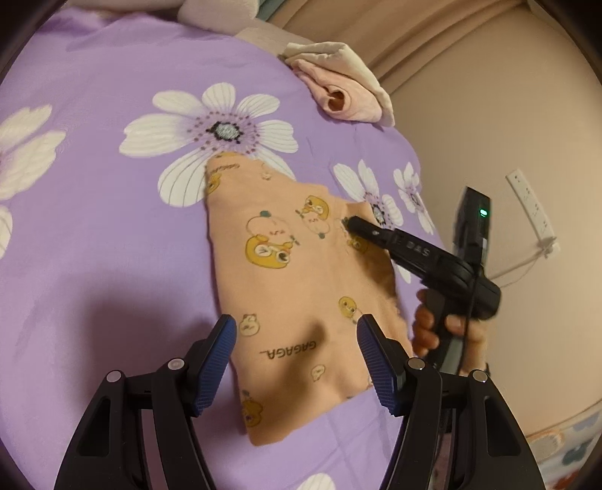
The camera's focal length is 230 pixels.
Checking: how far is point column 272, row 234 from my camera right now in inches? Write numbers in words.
Seven inches.

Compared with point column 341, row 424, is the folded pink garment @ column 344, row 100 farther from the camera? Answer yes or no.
Yes.

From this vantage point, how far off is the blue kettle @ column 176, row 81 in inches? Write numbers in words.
Can't see any blue kettle.

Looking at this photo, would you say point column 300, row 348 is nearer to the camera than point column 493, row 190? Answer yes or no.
Yes.

